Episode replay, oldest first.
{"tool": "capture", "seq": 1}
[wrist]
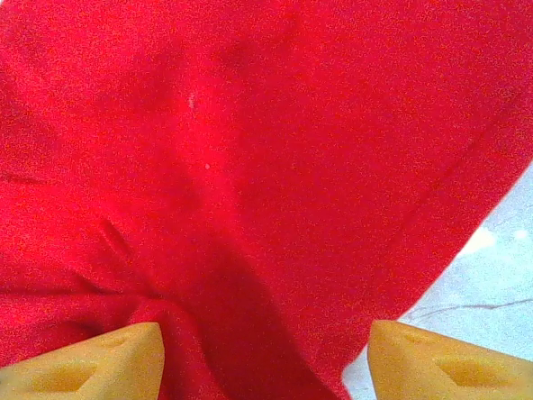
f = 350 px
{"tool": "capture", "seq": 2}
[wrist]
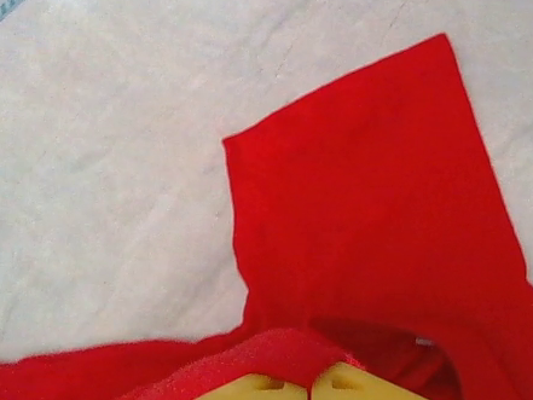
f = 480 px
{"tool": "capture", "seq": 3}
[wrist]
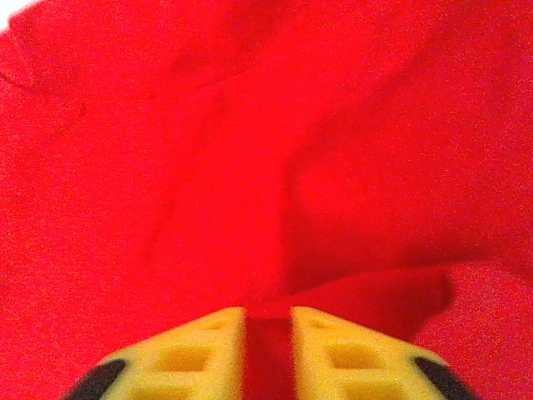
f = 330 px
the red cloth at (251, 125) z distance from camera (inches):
5.8
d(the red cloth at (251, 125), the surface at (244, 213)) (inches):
1.6
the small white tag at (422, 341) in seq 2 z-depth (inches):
9.9
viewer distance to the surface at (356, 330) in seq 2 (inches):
10.6
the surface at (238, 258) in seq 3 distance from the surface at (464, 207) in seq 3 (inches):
3.9
